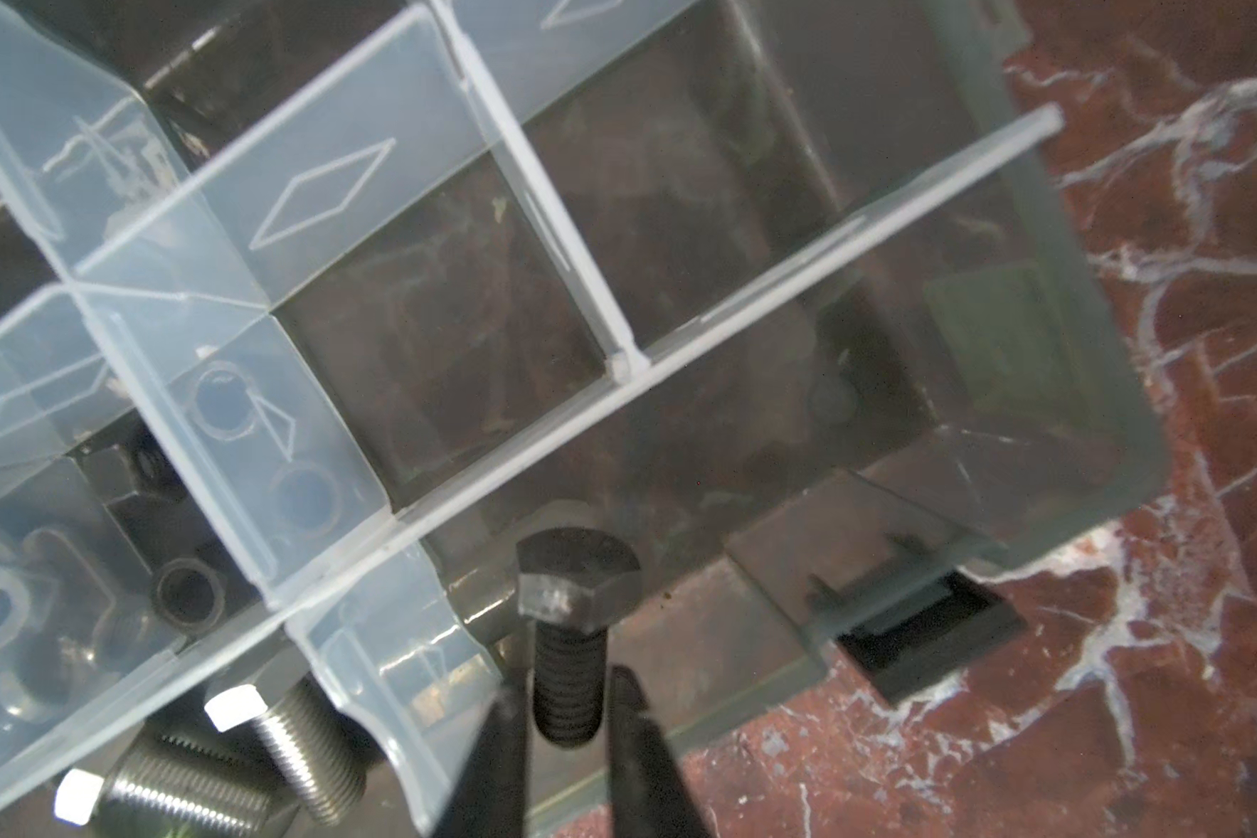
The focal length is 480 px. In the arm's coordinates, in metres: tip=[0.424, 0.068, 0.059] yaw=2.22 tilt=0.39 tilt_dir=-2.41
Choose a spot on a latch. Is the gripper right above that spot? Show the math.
Latch: at (924, 627)
Where the gripper would land: (557, 689)
Offset right in the image ≈ 0.067 m
Offset up in the image ≈ 0.016 m
Image right, in the arm's axes = (cos(yaw), sin(yaw)) = (cos(2.22), sin(2.22)) = (-0.605, 0.797)
Image up, in the arm's axes = (-sin(yaw), cos(yaw)) = (-0.797, -0.605)
Move = offset right * image right + offset up * image up = 0.067 * (-0.605, 0.797) + 0.016 * (-0.797, -0.605) = (-0.053, 0.044) m
Target = tip + move = (0.424, 0.068) + (-0.053, 0.044) = (0.371, 0.112) m
Length of the move = sqrt((-0.053)^2 + 0.044^2) = 0.069 m
Lined up (within 0.02 m)? 0.069 >= 0.02, so no
